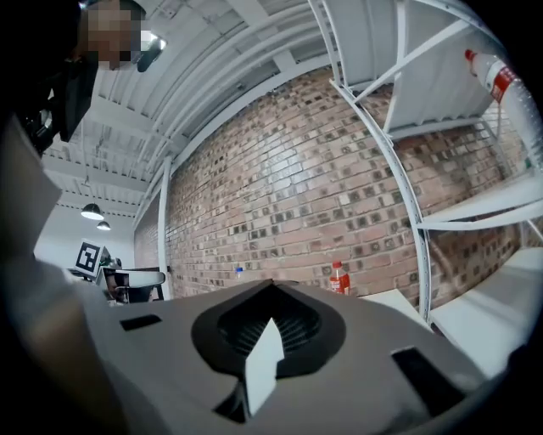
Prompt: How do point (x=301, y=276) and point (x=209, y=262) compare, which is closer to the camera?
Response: point (x=301, y=276)

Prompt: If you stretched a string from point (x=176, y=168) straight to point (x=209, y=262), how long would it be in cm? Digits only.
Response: 165.6

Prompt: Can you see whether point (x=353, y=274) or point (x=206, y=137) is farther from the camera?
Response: point (x=206, y=137)

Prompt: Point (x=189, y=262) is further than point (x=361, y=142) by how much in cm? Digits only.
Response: 60.5

